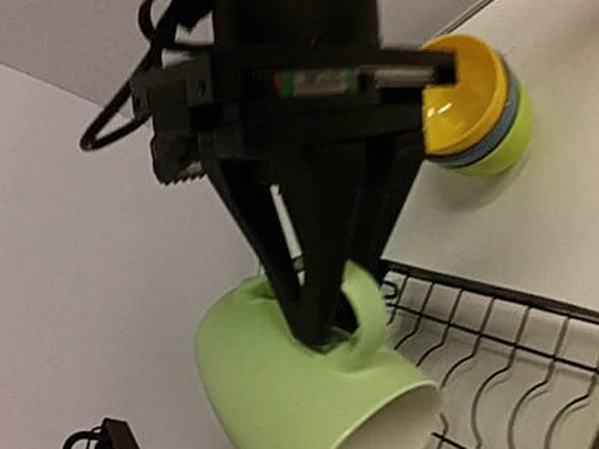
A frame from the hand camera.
- Distance of the spot at (2, 344) from the lens, in cm? Just the number.
= 51.1
- Measure how far the spot at (592, 380) and the spot at (2, 344) are from each other. (Unit: cm) Just the number.
= 58.5
- Would you say the spot at (372, 87) lies more than 8 cm from where the camera is?
= Yes
- Under 71 cm from the camera, the spot at (538, 389)?
= Yes
